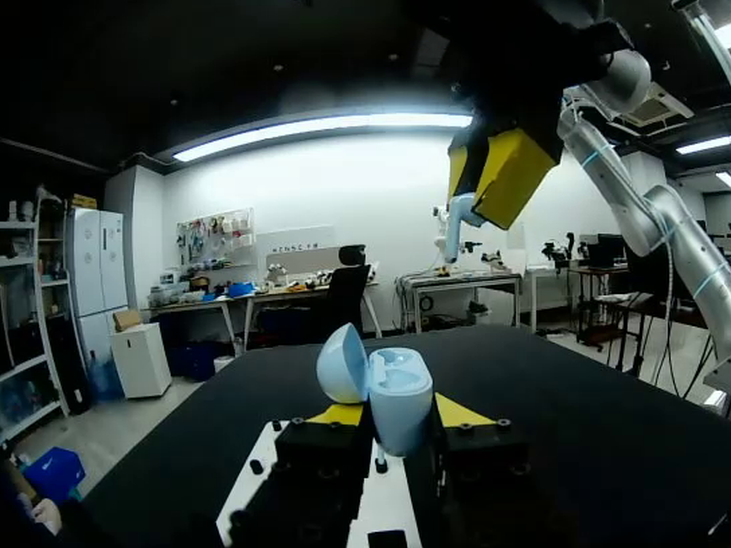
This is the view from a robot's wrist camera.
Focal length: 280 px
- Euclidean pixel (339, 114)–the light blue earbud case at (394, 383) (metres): 3.00
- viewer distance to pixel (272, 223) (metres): 3.10
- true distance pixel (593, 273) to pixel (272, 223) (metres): 3.31
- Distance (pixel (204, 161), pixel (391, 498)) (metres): 4.06
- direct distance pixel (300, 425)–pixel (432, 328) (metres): 2.73
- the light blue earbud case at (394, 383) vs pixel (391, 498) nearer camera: light blue earbud case at (394, 383)
